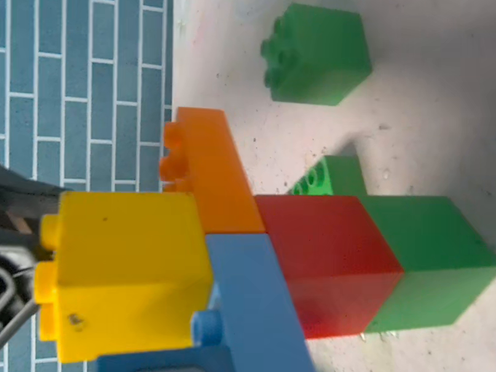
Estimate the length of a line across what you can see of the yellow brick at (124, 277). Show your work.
Real span ~ 4.4 cm
Opposite edges: (35, 277), (212, 277)
Apparent span = 212 - 35 = 177 px
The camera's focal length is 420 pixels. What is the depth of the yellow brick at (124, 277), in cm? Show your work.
Distance from the camera = focal length * real span / apparent span = 420 * 4.4 / 177 = 10.4 cm
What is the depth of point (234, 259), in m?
0.110
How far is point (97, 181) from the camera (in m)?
0.729
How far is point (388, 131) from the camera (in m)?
0.186
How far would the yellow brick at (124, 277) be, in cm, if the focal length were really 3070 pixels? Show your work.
Distance from the camera = focal length * real span / apparent span = 3070 * 4.4 / 177 = 76.3 cm
